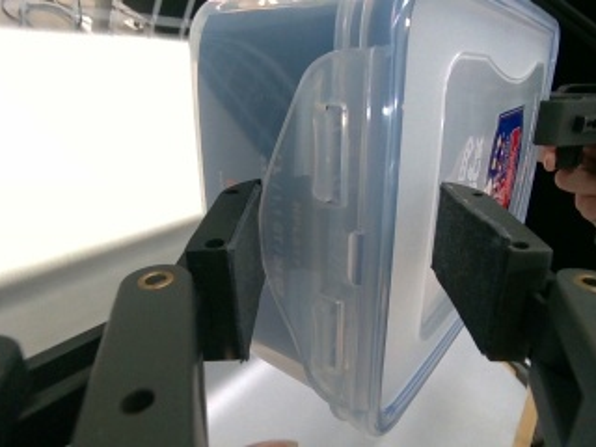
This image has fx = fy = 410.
* **the point at (300, 161) depth value:** 10.9 centimetres
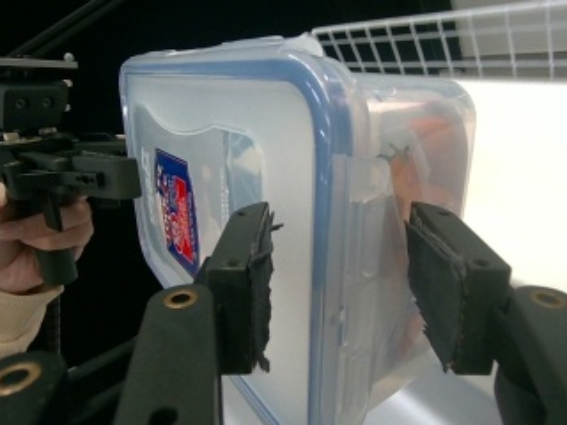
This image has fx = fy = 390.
* **the point at (534, 232) depth value:** 38.6 centimetres
